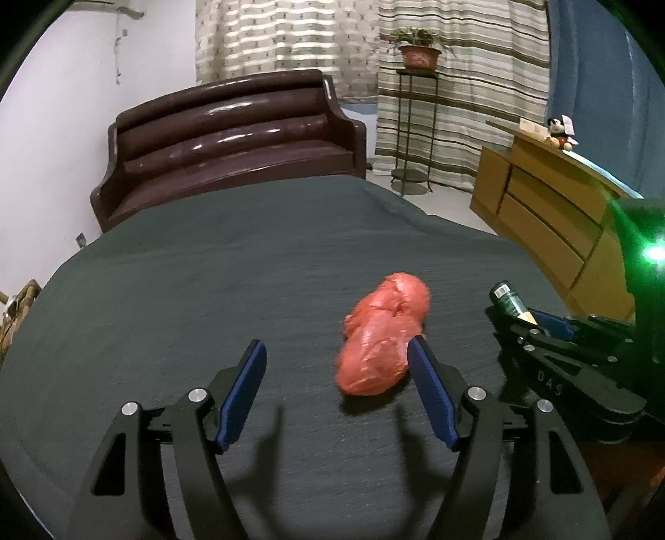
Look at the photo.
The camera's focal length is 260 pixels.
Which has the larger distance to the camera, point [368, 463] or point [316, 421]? Point [316, 421].
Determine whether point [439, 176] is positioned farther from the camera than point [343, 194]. Yes.
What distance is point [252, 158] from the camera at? 1.48 m.
